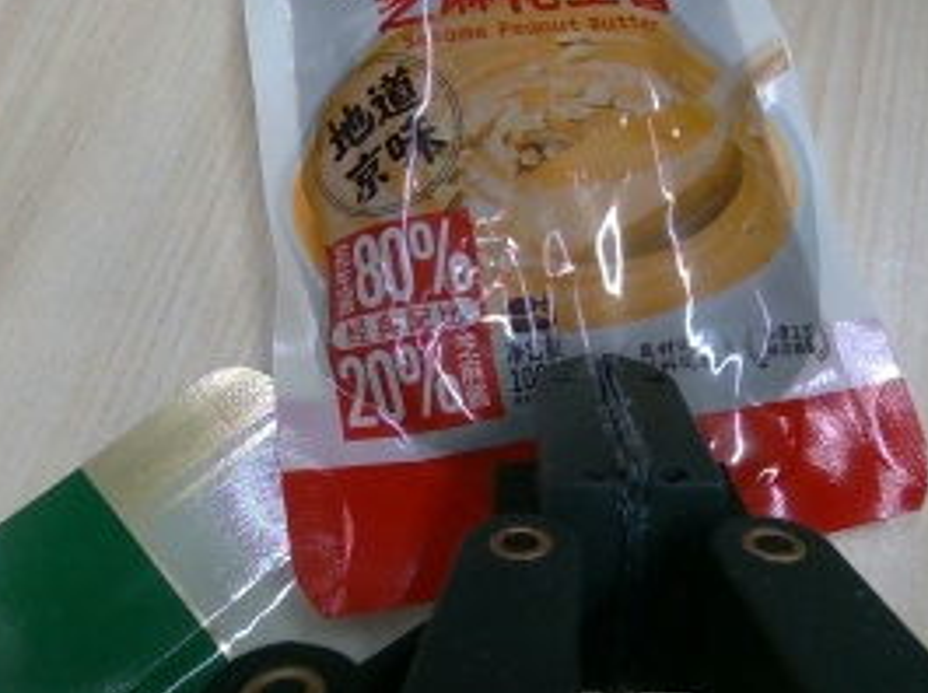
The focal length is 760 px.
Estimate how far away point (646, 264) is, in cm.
10.8
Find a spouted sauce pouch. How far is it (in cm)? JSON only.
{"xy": [562, 232], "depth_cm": 10.6}
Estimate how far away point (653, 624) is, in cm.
7.7
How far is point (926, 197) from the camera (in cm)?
13.5
